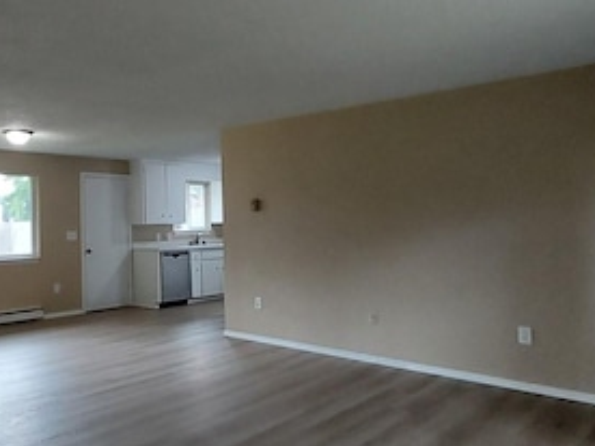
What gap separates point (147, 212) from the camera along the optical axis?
326 inches

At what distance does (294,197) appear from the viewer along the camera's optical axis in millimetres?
5465

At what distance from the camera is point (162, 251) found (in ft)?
26.6

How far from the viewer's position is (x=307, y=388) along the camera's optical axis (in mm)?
4132

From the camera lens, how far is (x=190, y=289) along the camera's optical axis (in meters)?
8.54

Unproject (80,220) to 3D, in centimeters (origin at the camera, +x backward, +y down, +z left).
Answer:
(-762, -3, 320)

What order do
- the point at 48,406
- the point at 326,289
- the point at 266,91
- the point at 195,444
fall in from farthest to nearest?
the point at 326,289 → the point at 266,91 → the point at 48,406 → the point at 195,444

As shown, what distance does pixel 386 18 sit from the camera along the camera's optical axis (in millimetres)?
2887

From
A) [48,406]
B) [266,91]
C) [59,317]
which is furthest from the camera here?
[59,317]

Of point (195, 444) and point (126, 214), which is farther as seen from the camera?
point (126, 214)

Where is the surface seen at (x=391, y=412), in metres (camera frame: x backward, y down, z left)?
(-3.66, 1.23, -0.57)

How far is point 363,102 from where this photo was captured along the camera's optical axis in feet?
16.0

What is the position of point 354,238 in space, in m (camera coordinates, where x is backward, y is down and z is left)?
(-5.03, 0.14, -0.47)

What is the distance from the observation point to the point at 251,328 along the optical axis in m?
5.88

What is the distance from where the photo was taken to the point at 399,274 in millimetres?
4768

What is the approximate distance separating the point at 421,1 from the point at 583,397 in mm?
2879

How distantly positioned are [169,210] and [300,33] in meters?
6.03

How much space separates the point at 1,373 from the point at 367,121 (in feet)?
12.7

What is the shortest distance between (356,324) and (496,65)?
2.43 meters

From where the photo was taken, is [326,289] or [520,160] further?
[326,289]

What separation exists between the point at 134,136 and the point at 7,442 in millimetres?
3839

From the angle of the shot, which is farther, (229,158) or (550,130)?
(229,158)

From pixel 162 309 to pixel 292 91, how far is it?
4.75m
